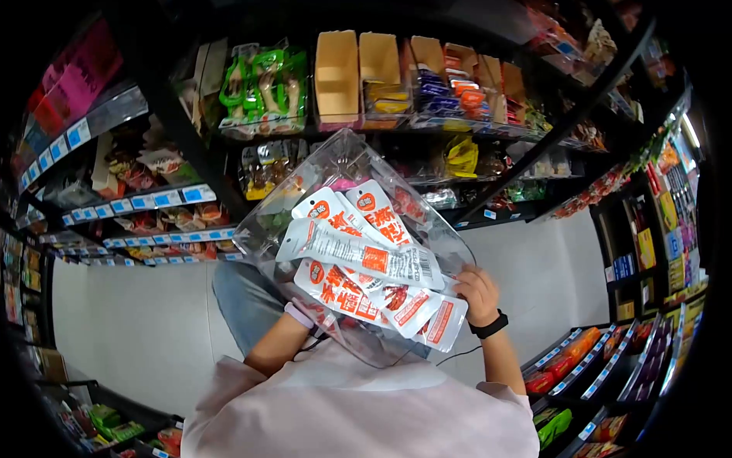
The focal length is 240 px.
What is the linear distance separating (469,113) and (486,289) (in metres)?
0.358

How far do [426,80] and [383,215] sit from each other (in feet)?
1.049

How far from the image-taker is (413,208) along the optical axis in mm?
378

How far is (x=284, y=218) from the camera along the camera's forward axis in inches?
14.62

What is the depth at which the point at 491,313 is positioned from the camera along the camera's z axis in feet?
1.067

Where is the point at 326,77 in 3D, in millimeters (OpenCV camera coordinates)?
(-89, -353, 466)

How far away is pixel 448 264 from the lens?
41.1 cm

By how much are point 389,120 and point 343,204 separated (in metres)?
0.203

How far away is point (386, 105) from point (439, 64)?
0.219 meters

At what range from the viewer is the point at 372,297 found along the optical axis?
339 millimetres

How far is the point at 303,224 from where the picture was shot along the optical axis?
1.126ft

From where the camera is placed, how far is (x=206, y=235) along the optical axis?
0.637 m

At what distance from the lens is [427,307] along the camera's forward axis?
0.325 meters

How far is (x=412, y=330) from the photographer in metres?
0.311

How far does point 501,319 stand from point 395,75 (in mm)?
521

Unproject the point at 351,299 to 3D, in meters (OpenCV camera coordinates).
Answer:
(-0.021, 0.106, 0.346)

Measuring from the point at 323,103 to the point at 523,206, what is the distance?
3.817ft

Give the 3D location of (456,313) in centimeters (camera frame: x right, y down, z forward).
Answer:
(13.0, 12.1, 30.5)
